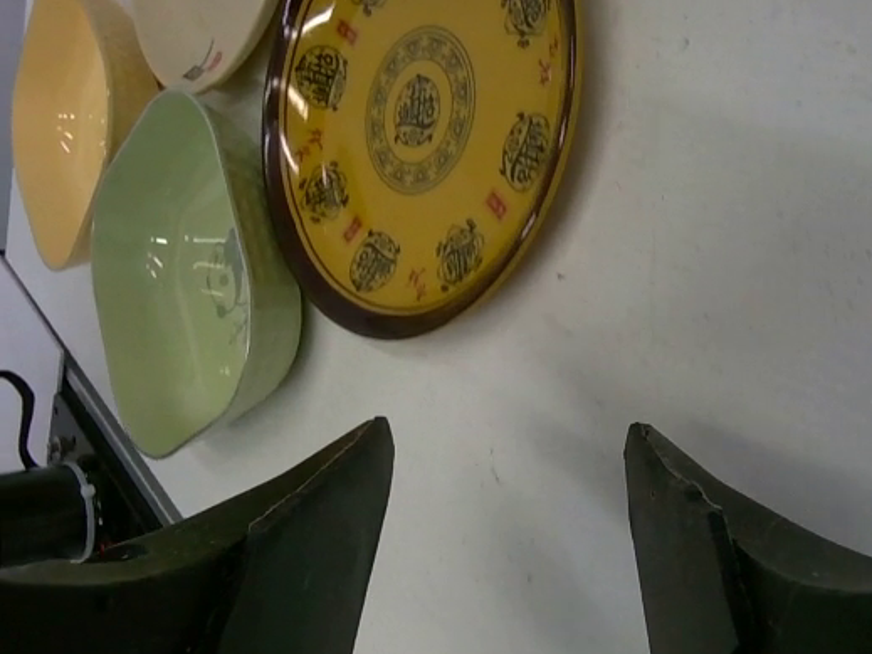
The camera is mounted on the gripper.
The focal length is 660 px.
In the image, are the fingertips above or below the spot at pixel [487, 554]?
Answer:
Above
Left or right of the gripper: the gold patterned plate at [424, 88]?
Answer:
Left
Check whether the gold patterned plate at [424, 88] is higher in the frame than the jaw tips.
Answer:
Yes
